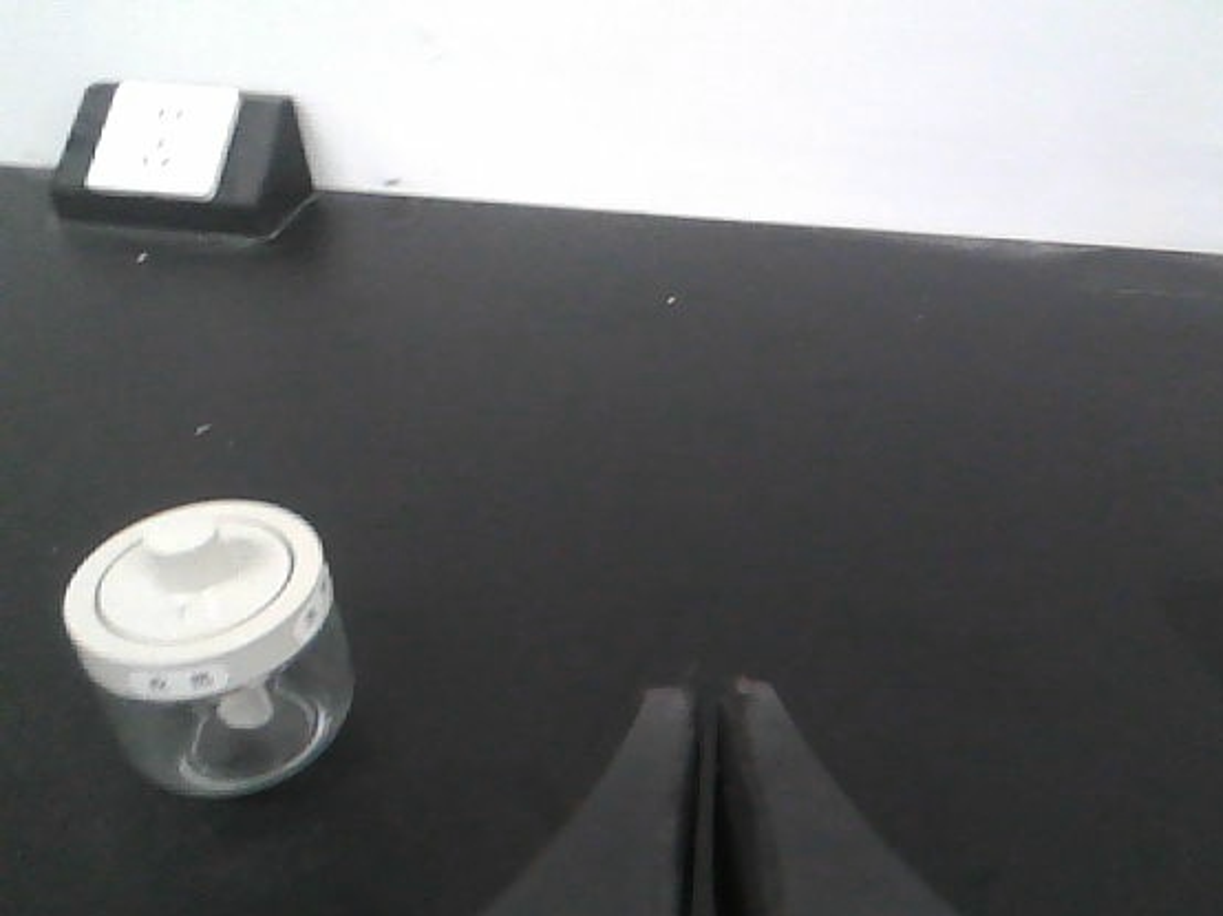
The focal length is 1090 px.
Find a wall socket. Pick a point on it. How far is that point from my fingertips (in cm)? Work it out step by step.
Where the fingertips would meet: at (703, 765), depth ≈ 12.0 cm
Wall socket: at (164, 142), depth ≈ 74.4 cm
Forward = object depth - fingertip depth = 74.4 - 12.0 = 62.4 cm
Right of the fingertips ≈ -36.4 cm
Down from the fingertips ≈ -26.9 cm
Straight-line distance = √(forward² + right² + down²) = √(62.4² + (-36.4)² + (-26.9)²) = 77.1 cm
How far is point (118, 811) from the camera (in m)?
0.387
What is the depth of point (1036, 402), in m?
0.616
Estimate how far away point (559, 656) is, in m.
0.450
